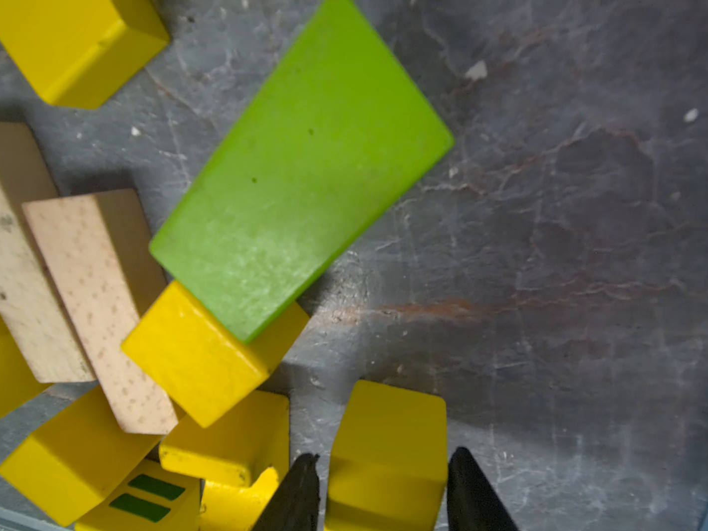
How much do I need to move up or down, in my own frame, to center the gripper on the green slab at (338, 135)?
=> Up 84 millimetres.
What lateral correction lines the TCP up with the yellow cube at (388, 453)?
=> Right 2 millimetres.
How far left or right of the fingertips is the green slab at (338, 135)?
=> Left 8 millimetres.
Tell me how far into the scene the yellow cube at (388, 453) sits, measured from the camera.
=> 88 millimetres.
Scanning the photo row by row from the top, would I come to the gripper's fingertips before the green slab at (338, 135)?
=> No.
